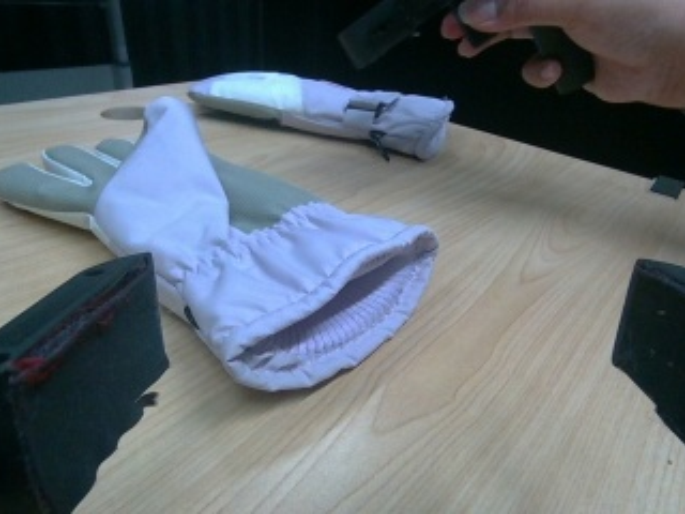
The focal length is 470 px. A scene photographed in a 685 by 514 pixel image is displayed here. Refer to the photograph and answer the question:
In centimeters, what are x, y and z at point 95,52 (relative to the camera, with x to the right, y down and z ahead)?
(-61.3, -50.7, 114.7)

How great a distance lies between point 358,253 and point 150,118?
0.15m

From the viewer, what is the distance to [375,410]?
16.5cm

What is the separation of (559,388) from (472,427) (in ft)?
0.15

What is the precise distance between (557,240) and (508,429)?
16.3cm

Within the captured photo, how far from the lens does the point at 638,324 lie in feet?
0.27

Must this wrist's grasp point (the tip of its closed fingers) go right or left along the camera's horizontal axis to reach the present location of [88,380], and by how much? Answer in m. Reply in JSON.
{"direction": "left", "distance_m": 0.047}

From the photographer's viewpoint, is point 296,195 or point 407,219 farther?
point 407,219

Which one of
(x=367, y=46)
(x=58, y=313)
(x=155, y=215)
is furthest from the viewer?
(x=367, y=46)

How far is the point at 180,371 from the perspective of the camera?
0.567ft

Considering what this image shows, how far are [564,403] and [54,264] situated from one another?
23.4 cm

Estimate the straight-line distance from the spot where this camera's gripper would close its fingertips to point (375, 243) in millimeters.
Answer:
73

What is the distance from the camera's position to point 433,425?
0.16 metres

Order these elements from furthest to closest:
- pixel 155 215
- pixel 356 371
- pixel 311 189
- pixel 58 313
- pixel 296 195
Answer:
1. pixel 311 189
2. pixel 296 195
3. pixel 155 215
4. pixel 356 371
5. pixel 58 313

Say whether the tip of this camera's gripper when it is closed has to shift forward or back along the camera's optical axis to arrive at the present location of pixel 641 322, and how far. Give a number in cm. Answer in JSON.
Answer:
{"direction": "back", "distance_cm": 2.9}

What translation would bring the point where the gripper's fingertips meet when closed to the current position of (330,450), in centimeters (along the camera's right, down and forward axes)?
(-1.4, 6.1, 3.8)

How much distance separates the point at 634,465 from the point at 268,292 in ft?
0.45

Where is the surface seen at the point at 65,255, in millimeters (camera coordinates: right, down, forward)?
(-138, -1, 231)

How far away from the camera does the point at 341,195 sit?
318 mm

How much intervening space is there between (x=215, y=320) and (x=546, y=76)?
24.9cm

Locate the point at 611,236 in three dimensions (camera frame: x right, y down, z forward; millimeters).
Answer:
(173, -13, 297)

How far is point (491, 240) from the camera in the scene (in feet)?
0.92

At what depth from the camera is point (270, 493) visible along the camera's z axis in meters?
0.14

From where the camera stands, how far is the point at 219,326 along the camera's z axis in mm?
148

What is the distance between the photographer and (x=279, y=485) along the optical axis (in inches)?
5.43

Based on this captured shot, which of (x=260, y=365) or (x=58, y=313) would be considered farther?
(x=260, y=365)
